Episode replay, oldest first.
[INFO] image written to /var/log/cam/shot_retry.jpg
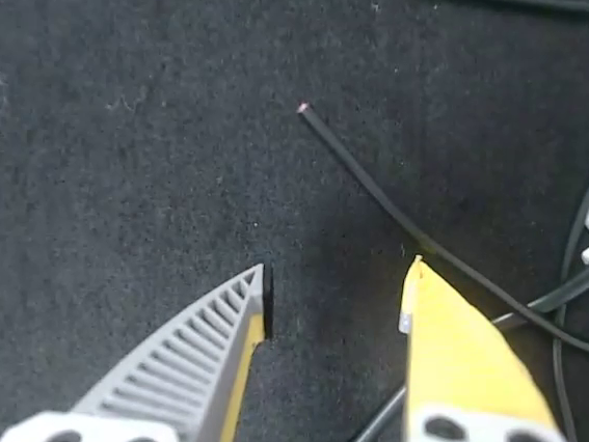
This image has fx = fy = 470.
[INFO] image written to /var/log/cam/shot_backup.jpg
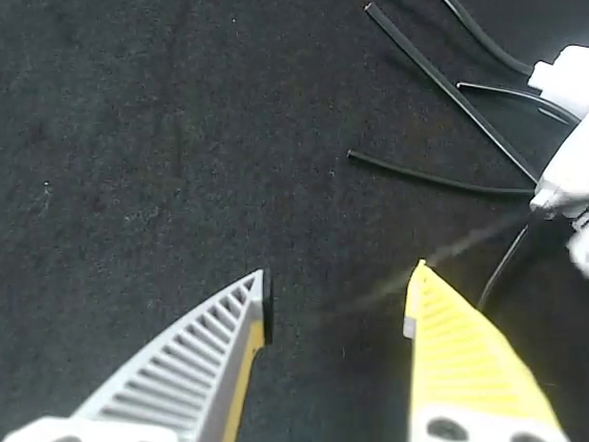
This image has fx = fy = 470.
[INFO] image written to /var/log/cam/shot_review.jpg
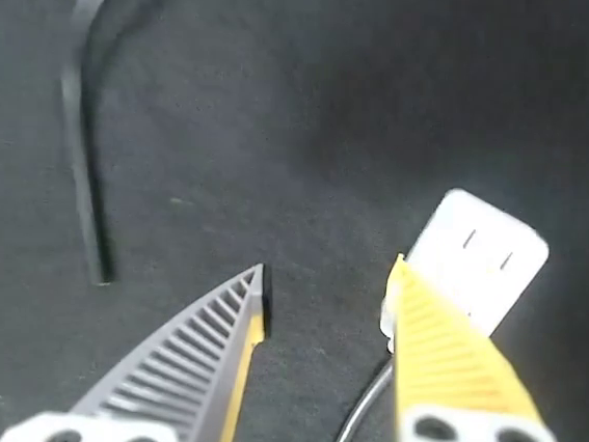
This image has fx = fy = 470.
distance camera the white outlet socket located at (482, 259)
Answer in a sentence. The white outlet socket located at (482, 259) is at a depth of 14.2 centimeters.
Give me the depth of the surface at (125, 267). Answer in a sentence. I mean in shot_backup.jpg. The camera sees the surface at (125, 267) at a depth of 18.8 centimeters.
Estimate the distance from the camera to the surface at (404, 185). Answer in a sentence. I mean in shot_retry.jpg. The z-distance from the camera to the surface at (404, 185) is 14.4 centimeters.
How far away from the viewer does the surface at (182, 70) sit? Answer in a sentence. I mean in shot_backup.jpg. The surface at (182, 70) sits 21.7 centimeters from the camera.
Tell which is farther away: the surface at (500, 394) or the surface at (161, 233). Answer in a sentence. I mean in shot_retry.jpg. Depth comparison of the surface at (500, 394) and the surface at (161, 233): the farther is the surface at (161, 233).
